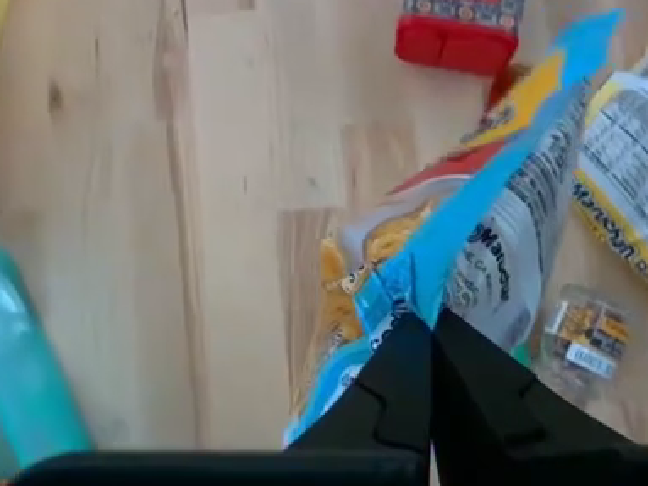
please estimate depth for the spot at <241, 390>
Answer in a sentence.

In camera coordinates, the spot at <241, 390> has a depth of 317 millimetres.

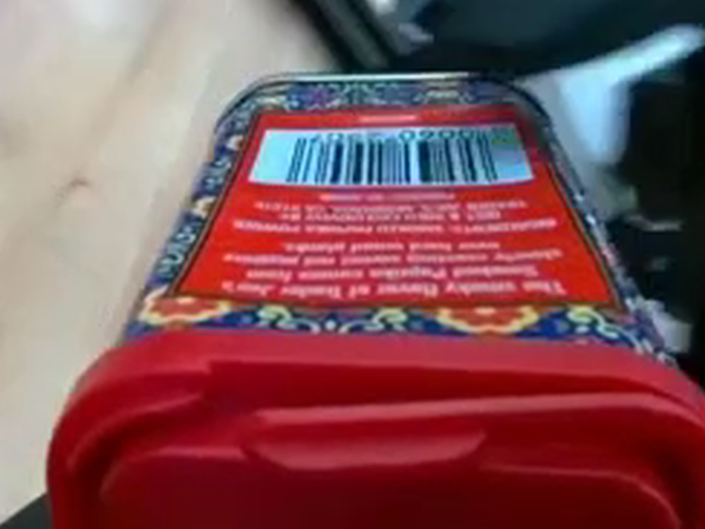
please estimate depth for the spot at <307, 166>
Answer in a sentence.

In camera coordinates, the spot at <307, 166> has a depth of 99 millimetres.

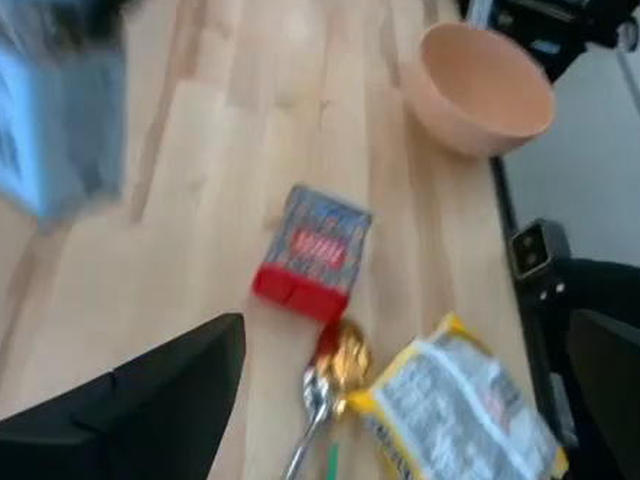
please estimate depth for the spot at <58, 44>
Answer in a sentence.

In camera coordinates, the spot at <58, 44> has a depth of 163 millimetres.

